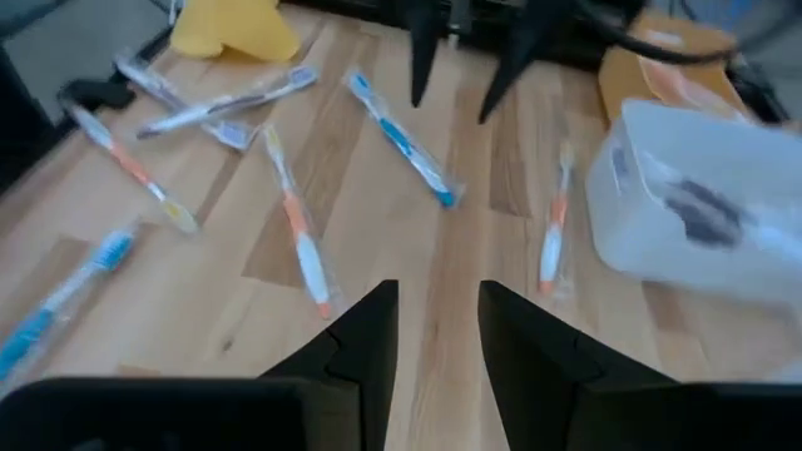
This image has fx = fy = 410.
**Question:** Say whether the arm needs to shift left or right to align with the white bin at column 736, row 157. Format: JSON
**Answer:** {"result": "right"}

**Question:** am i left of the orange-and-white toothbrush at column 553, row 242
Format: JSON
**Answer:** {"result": true}

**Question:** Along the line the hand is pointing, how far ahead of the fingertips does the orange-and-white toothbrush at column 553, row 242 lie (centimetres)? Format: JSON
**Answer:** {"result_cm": 22.0}

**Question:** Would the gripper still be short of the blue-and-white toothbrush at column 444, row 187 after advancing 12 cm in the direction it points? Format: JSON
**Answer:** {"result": true}

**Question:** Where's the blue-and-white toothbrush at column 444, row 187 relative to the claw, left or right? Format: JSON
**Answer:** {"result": "right"}

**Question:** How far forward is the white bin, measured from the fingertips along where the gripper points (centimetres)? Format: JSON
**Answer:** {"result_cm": 27.6}

